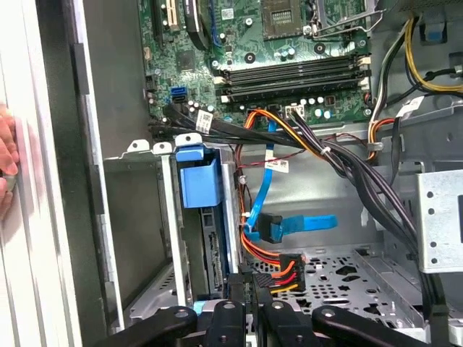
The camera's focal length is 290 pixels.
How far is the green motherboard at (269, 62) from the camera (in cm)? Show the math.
Physical size: about 23.0 cm
Endpoints: (145, 62), (357, 62)
Size in the image = 357 - 145 = 212 px
Distance = focal length * physical size / size in the image = 290 * 23.0 / 212 = 31.5 cm
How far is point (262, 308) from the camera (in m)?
0.114
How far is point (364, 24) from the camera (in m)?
0.294
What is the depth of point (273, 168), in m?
0.273
